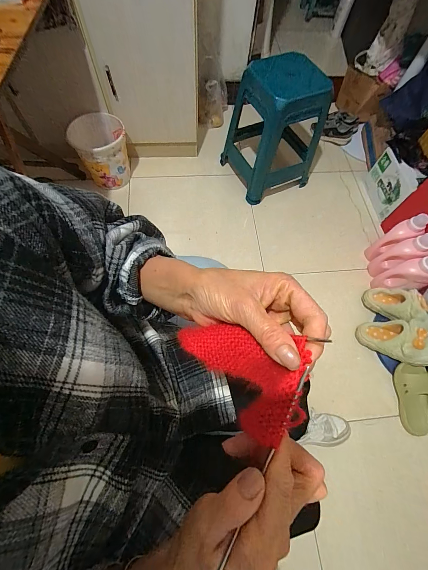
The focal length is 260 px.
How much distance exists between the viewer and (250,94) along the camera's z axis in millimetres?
1044

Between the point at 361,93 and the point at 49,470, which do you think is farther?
the point at 361,93

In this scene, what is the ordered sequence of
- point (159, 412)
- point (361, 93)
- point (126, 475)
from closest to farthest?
point (126, 475) < point (159, 412) < point (361, 93)

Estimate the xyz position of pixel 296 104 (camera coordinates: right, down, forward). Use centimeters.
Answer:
(30.0, -65.5, 96.2)

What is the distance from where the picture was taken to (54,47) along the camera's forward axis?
100.8 centimetres

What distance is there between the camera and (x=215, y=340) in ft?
0.698

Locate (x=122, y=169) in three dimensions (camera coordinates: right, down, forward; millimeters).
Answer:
(-444, -565, 1289)

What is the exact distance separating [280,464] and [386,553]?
107.9cm

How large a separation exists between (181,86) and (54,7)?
51.0 centimetres

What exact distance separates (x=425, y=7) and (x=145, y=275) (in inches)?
63.26

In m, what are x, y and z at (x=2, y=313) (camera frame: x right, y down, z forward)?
(-0.143, 0.019, 0.179)

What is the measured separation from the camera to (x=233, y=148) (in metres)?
1.371

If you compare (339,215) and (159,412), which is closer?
(159,412)

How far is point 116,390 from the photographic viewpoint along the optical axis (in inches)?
9.53

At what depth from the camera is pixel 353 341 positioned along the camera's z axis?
1.075 m

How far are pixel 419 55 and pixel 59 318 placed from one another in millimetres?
1659

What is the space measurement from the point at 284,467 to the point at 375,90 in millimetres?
1794

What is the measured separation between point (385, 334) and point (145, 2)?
1459 millimetres

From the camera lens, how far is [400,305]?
101.2 centimetres

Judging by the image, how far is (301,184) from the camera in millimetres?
1388

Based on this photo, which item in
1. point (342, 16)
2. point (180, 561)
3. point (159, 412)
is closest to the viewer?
point (180, 561)

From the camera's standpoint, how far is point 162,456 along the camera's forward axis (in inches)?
13.03
